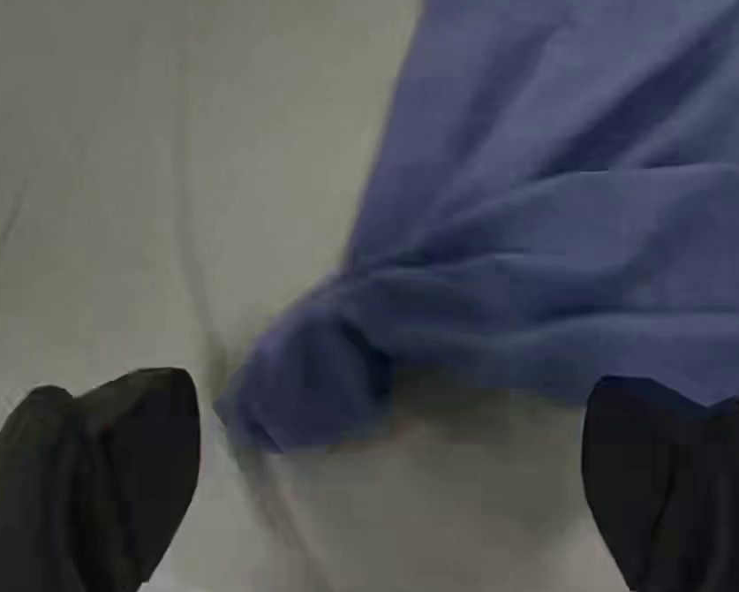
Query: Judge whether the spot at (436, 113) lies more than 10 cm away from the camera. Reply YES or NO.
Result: YES
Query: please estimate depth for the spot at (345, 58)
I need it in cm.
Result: 25.2 cm
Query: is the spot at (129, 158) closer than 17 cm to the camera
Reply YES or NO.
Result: NO
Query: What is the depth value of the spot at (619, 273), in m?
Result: 0.167 m
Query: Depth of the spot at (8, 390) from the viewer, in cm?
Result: 17.5 cm
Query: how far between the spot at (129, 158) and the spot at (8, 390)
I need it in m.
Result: 0.124 m
